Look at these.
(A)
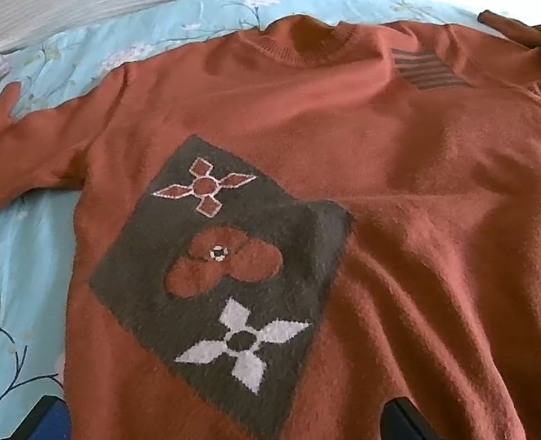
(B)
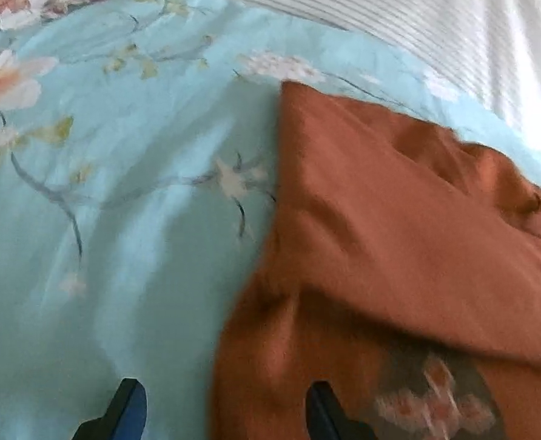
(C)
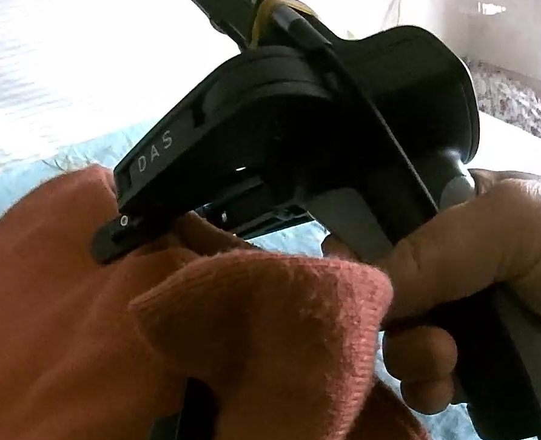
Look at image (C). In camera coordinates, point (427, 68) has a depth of 9.0 centimetres.
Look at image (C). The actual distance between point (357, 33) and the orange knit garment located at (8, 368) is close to 92.8 centimetres.
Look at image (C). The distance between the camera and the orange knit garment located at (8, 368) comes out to 12.2 centimetres.
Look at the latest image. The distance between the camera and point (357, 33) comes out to 81.9 centimetres.
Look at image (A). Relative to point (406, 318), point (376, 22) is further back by 29.7 centimetres.
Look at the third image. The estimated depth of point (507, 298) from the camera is 8.5 centimetres.
